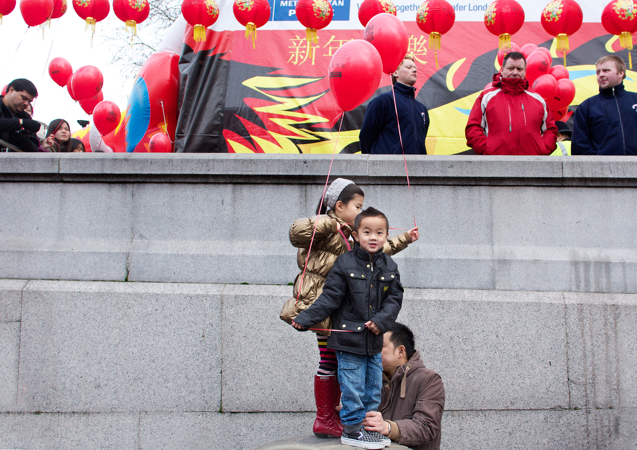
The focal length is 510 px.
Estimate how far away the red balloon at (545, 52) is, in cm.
662.9
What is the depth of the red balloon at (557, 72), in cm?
674.6
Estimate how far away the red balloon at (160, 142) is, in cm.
750.0
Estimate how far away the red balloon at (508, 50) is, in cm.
644.9
